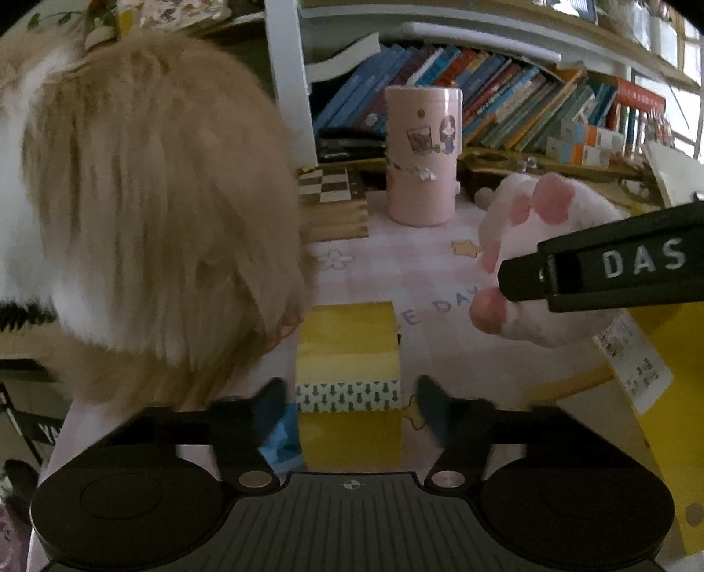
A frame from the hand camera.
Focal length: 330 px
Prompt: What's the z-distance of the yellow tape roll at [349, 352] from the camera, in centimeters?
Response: The camera is 13.3 centimeters from the yellow tape roll at [349, 352].

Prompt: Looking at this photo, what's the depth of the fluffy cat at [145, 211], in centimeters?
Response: 15.3 centimeters or so.

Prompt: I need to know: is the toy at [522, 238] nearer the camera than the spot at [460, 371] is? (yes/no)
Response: Yes

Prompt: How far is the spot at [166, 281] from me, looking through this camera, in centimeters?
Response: It's 16.9 centimeters away.

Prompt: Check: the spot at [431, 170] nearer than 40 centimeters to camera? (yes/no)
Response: Yes

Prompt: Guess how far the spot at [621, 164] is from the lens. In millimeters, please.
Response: Depth: 481 millimeters.

